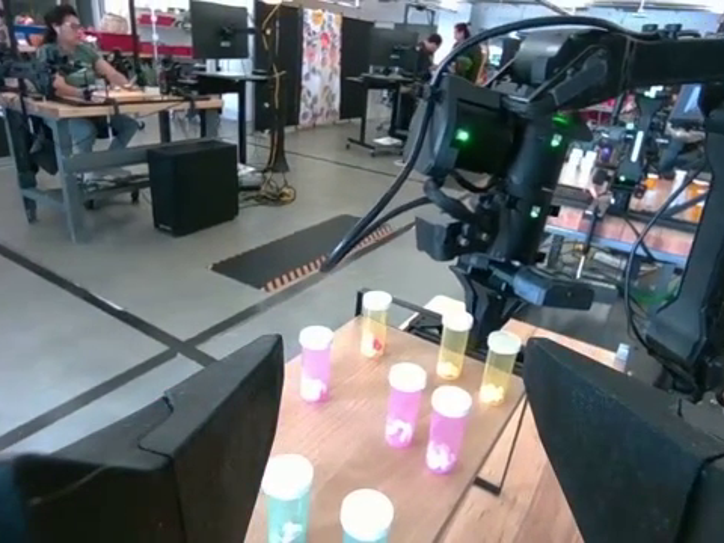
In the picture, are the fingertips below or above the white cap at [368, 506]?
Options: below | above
above

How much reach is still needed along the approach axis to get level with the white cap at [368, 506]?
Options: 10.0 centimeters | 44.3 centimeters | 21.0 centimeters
10.0 centimeters

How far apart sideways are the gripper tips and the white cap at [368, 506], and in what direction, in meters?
left 0.011 meters

